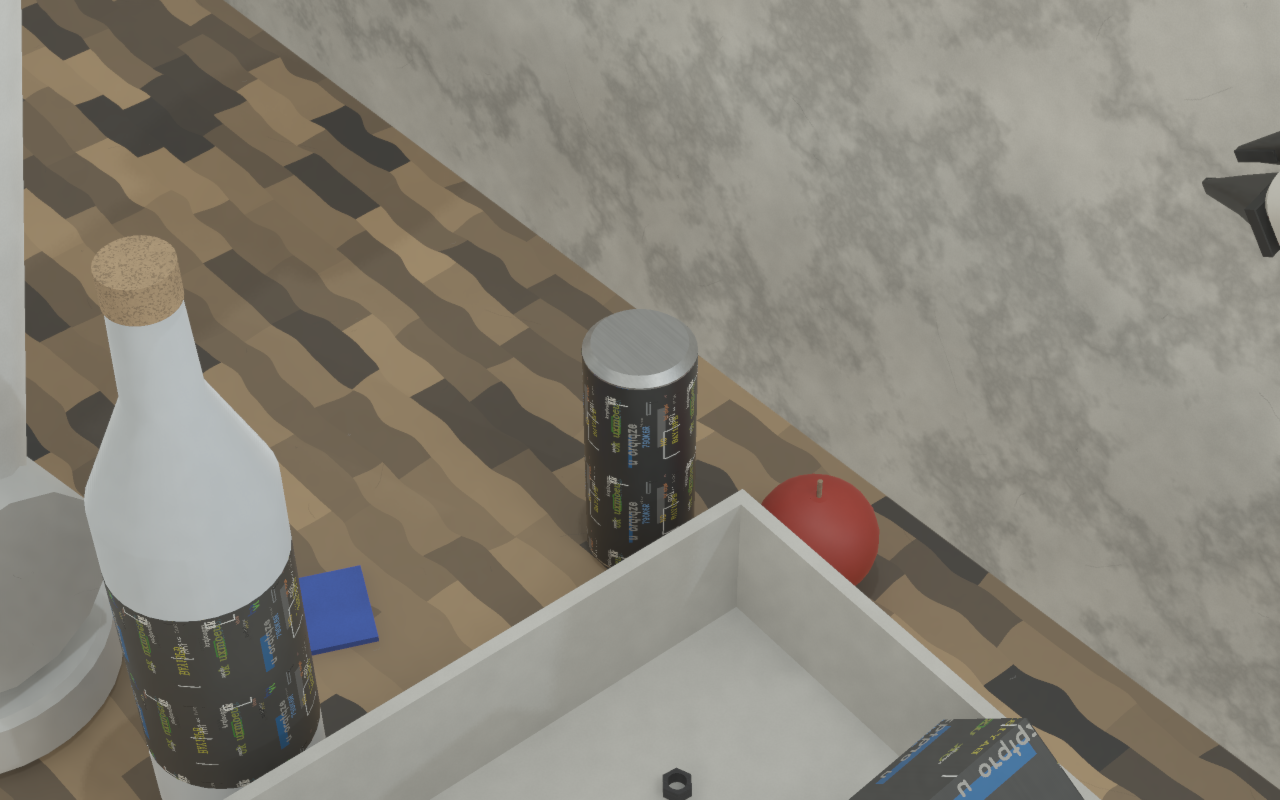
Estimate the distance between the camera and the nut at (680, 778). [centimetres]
95.7 cm
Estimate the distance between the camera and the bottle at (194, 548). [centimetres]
81.0 cm
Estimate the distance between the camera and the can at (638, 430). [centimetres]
97.7 cm
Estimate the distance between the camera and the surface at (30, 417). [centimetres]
113.1 cm
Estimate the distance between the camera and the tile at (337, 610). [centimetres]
103.1 cm
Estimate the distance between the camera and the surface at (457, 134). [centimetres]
168.4 cm
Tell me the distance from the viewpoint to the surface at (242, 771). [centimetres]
90.6 cm
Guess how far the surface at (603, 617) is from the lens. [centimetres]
96.1 cm
